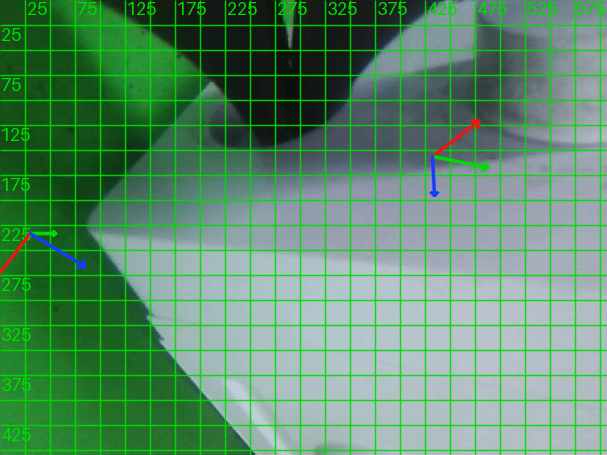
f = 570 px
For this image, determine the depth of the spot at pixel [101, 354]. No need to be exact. about 13 centimeters
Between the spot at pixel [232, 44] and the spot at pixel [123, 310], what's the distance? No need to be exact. about 8 centimeters
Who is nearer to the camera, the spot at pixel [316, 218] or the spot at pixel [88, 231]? the spot at pixel [316, 218]
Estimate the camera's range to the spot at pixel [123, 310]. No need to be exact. about 14 centimeters
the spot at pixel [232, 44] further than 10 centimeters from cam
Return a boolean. false
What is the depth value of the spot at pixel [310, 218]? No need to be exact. about 10 centimeters
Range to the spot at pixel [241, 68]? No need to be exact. about 8 centimeters
